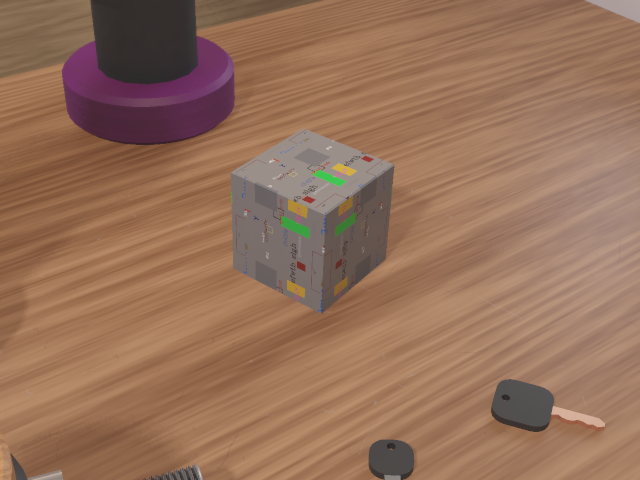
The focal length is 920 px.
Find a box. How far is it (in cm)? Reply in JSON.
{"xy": [311, 217], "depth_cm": 45.7}
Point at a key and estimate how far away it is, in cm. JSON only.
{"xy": [533, 408], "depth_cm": 43.3}
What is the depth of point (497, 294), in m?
0.51
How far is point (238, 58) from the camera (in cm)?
74.1
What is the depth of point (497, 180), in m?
0.60
